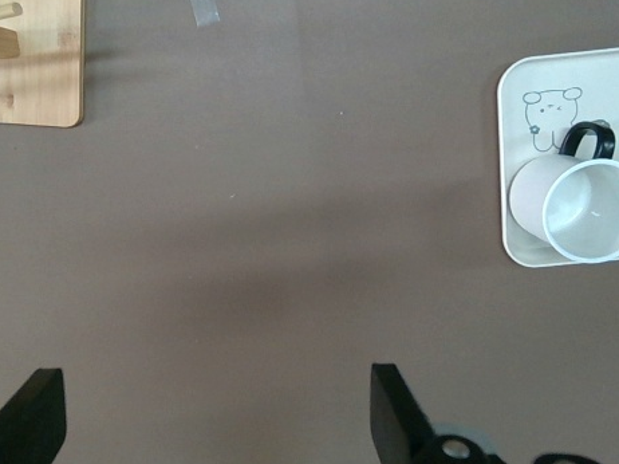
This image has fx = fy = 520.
In the image, to point at the small pale scrap, up or down for the end effector? Answer: Up.
Report the distance the small pale scrap lies ahead of the fingertips along the gripper's heading. Answer: Approx. 383 mm.
Sideways adjustment for the small pale scrap? Answer: Left 39 mm.
